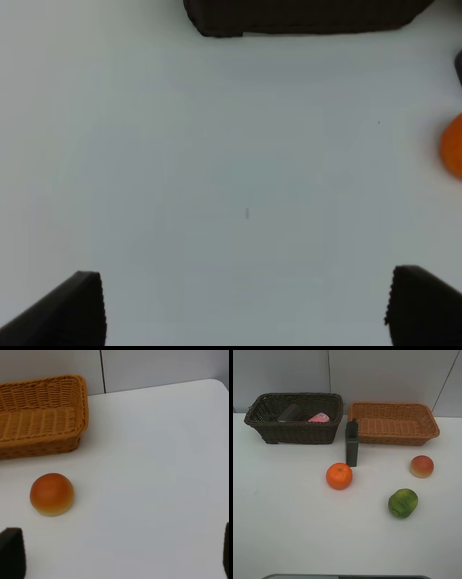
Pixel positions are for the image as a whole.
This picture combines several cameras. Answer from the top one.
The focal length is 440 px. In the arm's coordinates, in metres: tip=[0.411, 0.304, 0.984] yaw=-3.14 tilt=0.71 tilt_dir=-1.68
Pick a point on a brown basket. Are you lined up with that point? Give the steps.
Brown basket: at (303, 16)
Where the gripper would land if lowered straight down: (206, 303)
Offset right in the picture ≈ 0.091 m
Offset up in the picture ≈ 0.276 m
Picture right, in the arm's axes = (cos(yaw), sin(yaw)) = (cos(-3.14), sin(-3.14)) = (-1.000, -0.002)
Picture up, in the arm's axes = (-sin(yaw), cos(yaw)) = (0.002, -1.000)
Move = offset right × picture right + offset up × picture up = 0.091 × (-1.000, -0.002) + 0.276 × (0.002, -1.000) = (-0.090, -0.276) m
New position = tip + move = (0.411, 0.304) + (-0.090, -0.276) = (0.321, 0.028) m
Distance to move = √((-0.090)² + (-0.276)²) = 0.290 m
Lined up (within 0.02 m)? 0.290 ≥ 0.02, so no
